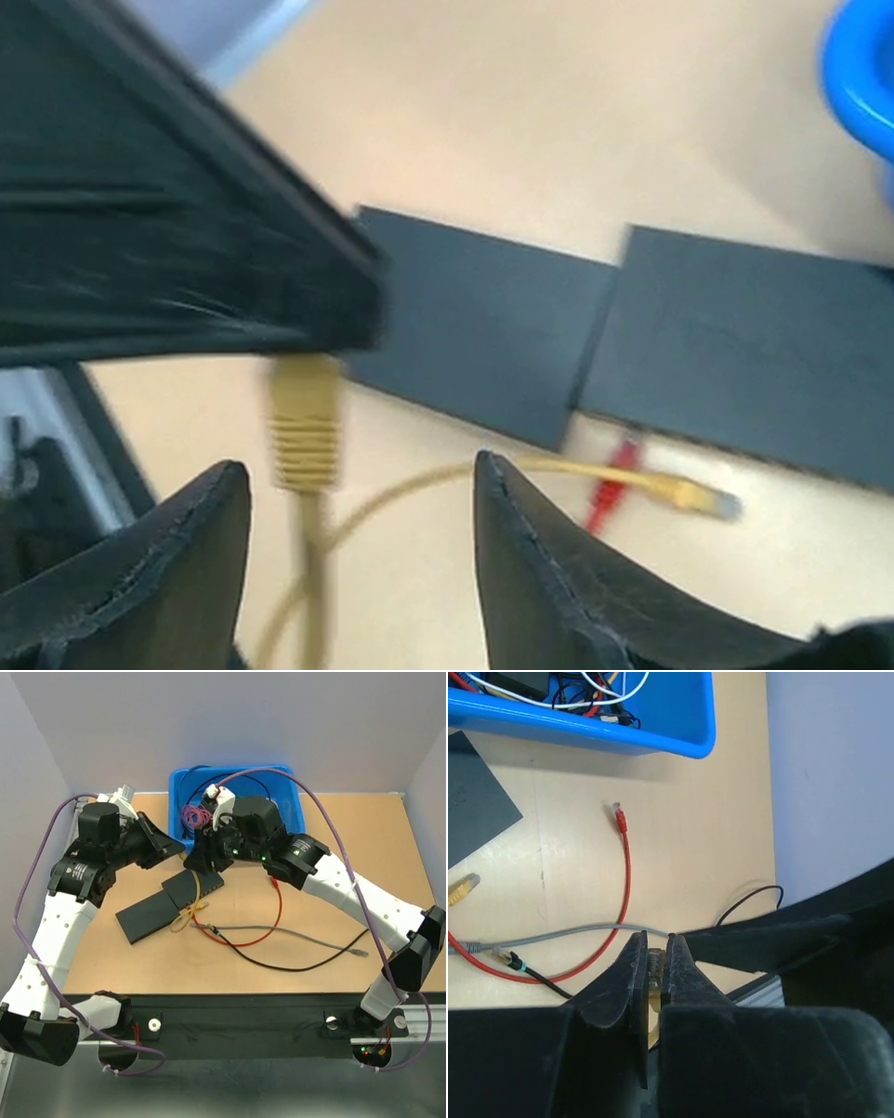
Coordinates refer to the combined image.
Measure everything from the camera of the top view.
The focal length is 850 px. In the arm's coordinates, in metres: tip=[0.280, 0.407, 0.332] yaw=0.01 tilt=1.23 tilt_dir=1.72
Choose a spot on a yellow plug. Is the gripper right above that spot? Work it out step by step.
Yellow plug: at (308, 422)
Spot straight below the gripper: (360, 475)
Gap right in the picture ≈ -0.006 m
Gap up in the picture ≈ 0.009 m
Picture right, in the arm's axes = (cos(yaw), sin(yaw)) = (cos(0.01), sin(0.01)) = (1.000, 0.010)
Picture up, in the arm's axes = (-sin(yaw), cos(yaw)) = (-0.010, 1.000)
Move = gap right × picture right + gap up × picture up = -0.006 × (1.000, 0.010) + 0.009 × (-0.010, 1.000) = (-0.006, 0.009) m
Target = tip + move = (0.280, 0.407) + (-0.006, 0.009) = (0.274, 0.416) m
Length of the move = √((-0.006)² + 0.009²) = 0.011 m
Lined up (within 0.02 m)? 0.011 < 0.02, so yes
